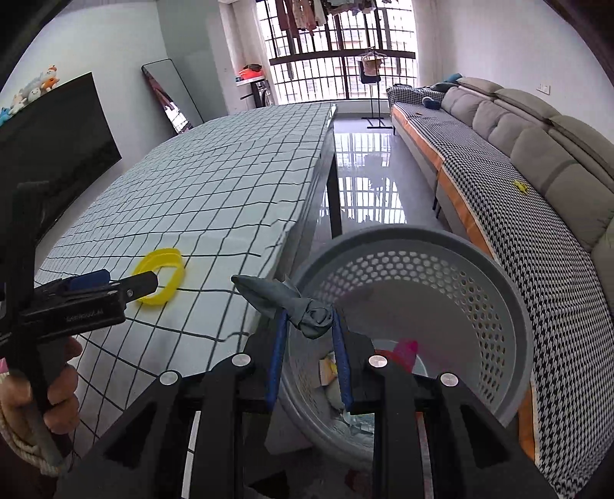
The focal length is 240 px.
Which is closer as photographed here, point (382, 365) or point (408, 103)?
point (382, 365)

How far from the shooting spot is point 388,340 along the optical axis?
1.305 feet

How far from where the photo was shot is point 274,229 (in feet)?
0.836

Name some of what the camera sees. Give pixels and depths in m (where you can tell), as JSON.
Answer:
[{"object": "big dark television", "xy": [50, 142]}, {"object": "tall mirror", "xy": [169, 100]}, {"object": "barred balcony window", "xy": [338, 50]}, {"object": "polished tile floor", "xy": [365, 169], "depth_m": 1.889}, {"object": "long grey sofa", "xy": [530, 142]}]

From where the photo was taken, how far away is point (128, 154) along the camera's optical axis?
1323mm

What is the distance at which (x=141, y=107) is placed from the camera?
1315 mm

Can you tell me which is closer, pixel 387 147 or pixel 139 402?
pixel 139 402

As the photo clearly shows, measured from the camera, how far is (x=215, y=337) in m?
0.176

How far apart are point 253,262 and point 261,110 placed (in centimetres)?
93.3

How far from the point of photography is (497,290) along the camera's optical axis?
0.202 metres

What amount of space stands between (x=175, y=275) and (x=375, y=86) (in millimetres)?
3927

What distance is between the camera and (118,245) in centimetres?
31.1

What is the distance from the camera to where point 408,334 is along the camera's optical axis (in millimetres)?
365

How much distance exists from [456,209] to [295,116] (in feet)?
2.484

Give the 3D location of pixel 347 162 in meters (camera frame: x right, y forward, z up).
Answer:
(0.354, 2.032, 0.917)

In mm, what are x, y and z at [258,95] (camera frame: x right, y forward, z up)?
(-678, 2519, 2221)

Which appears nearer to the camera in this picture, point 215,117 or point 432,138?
point 432,138

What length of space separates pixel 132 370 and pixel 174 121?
2314 millimetres
